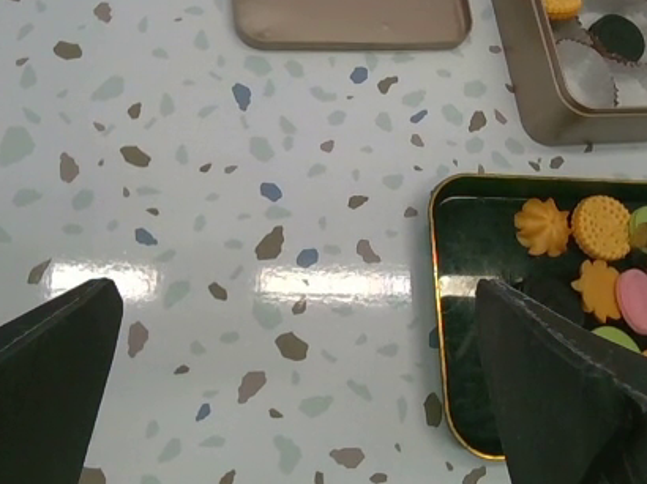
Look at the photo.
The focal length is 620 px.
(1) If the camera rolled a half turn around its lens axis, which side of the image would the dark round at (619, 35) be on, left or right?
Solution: left
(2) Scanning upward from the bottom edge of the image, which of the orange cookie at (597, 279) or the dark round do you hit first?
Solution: the orange cookie
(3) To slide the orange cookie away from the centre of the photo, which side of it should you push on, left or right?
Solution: left
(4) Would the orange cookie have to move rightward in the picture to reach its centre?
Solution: no
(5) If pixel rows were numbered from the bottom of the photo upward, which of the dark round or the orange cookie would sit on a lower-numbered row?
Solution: the orange cookie
